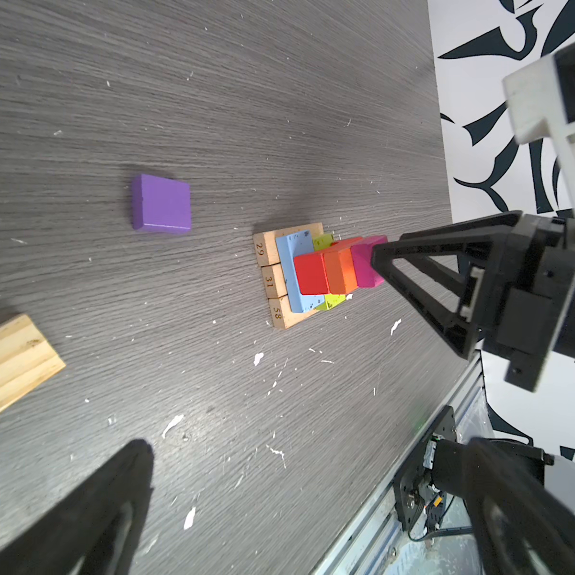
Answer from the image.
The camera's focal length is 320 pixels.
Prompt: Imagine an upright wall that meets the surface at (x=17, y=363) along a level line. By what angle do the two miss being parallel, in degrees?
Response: around 90°

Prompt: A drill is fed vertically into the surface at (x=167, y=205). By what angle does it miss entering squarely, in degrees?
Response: around 1°

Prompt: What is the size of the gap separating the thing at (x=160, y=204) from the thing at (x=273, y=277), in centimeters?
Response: around 7.2 cm

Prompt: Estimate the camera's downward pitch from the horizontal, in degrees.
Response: around 46°

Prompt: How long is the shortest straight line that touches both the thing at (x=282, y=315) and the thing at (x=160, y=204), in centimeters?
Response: around 8.9 cm

